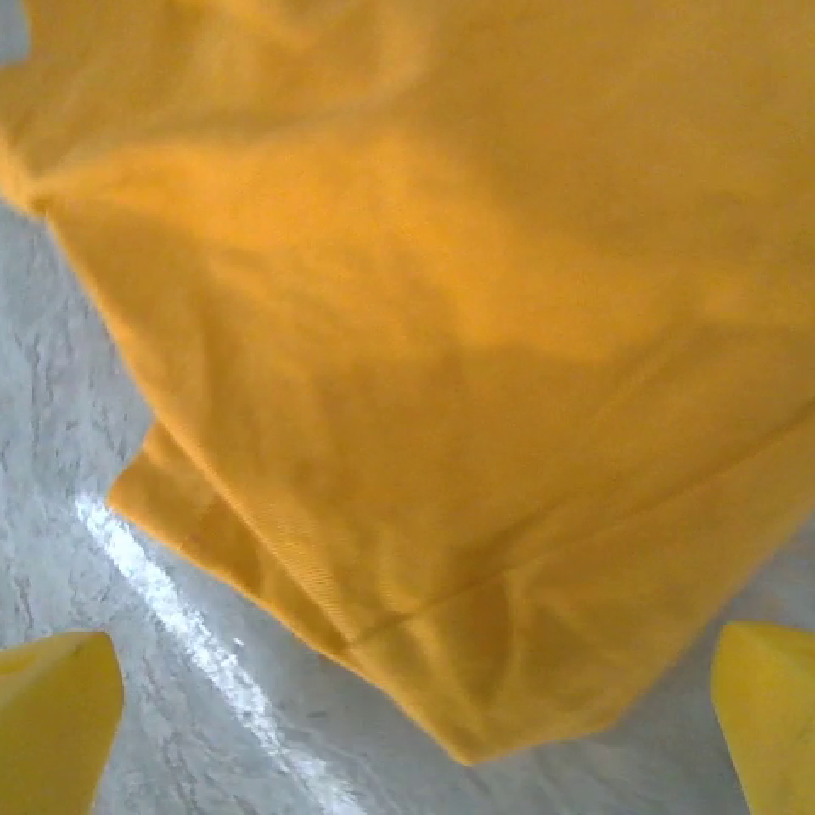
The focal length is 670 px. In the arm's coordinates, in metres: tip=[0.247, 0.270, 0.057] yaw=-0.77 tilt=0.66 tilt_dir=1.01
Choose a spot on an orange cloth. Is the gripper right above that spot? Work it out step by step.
Orange cloth: pixel (511, 306)
Where the gripper would land: (434, 640)
Gap right in the image ≈ 0.016 m
Gap up in the image ≈ 0.060 m
Image right, in the arm's axes = (cos(yaw), sin(yaw)) = (cos(-0.77), sin(-0.77)) = (0.718, -0.696)
Image up, in the arm's axes = (-sin(yaw), cos(yaw)) = (0.696, 0.718)
Move = gap right * image right + gap up * image up = 0.016 * (0.718, -0.696) + 0.060 * (0.696, 0.718) = (0.053, 0.032) m
Goal = tip + move = (0.247, 0.270) + (0.053, 0.032) = (0.300, 0.302) m
Length of the move = sqrt(0.053^2 + 0.032^2) = 0.062 m
Lined up (within 0.02 m)? 0.062 >= 0.02, so no
